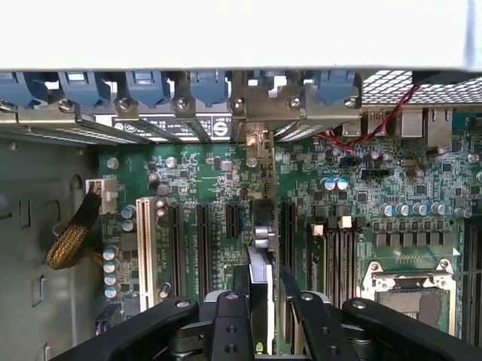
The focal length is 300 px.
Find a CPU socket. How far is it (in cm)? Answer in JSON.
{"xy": [410, 293], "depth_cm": 22.5}
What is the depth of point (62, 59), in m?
0.062
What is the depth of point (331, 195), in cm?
22.0
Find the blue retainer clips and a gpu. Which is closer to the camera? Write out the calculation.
Blue retainer clips: at (207, 86), depth ≈ 9.4 cm
Gpu: at (260, 259), depth ≈ 14.3 cm
Comparison: 9.4 < 14.3
Closer: blue retainer clips
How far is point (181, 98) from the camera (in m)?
0.104
